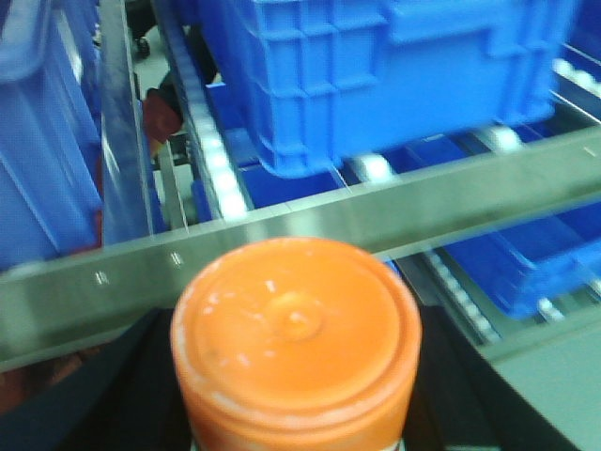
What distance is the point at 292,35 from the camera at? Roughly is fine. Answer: 0.37m.
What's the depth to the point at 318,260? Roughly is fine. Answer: 0.10m.
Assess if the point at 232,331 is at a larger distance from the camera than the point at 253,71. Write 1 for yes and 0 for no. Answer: 0
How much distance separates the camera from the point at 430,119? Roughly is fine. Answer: 0.45m.
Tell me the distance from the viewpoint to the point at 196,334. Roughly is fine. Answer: 0.09m.
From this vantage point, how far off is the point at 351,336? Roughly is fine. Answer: 0.09m.
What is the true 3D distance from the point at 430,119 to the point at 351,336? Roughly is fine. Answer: 0.40m.
